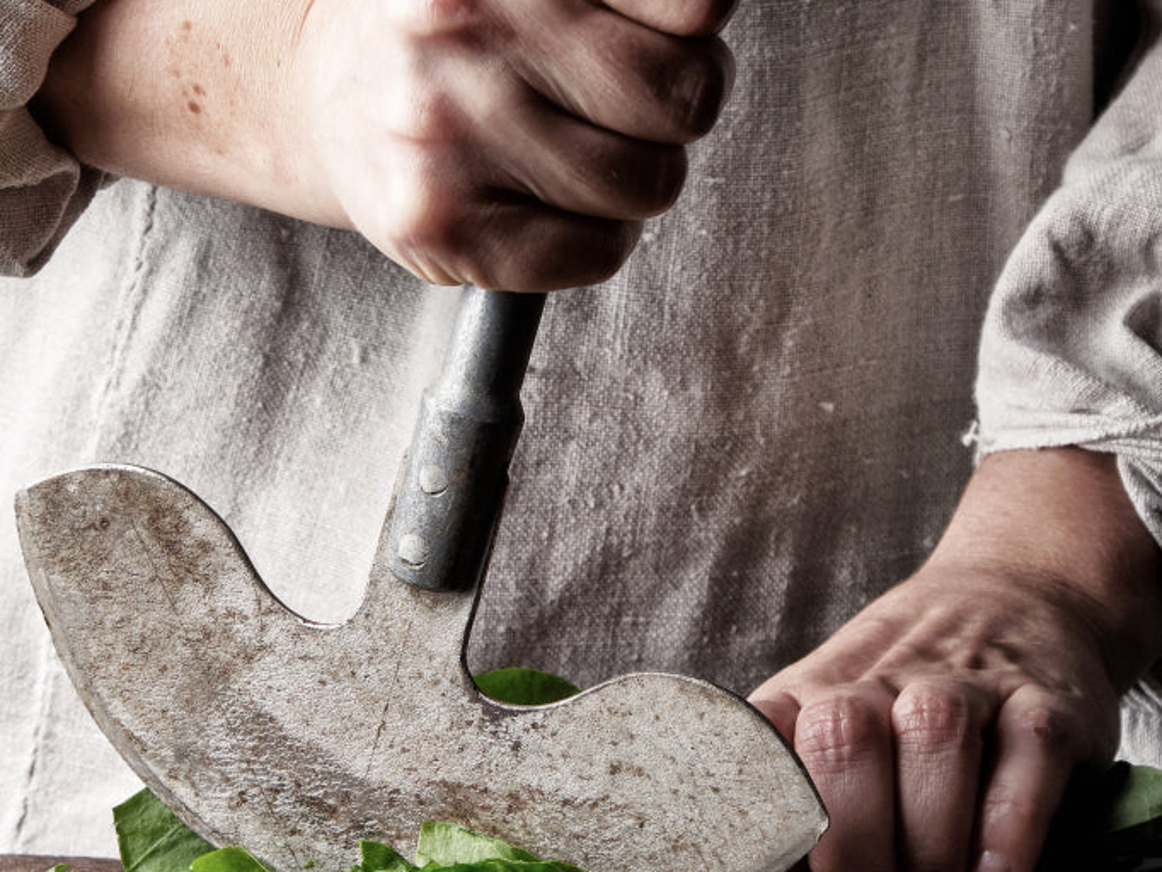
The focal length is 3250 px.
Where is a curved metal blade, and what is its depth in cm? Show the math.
Pixel: (387, 714)
Endpoints: (28, 567), (801, 852)
Size in pixels = sqrt((801 - 28)**2 + (852 - 567)**2) = 824 px
Physical size ~ 22.5 cm
Depth = focal length * physical size / size in pixels = 3250 * 22.5 / 824 = 88.7 cm
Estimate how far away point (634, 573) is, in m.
1.083
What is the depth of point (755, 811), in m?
0.852
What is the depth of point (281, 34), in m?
0.879
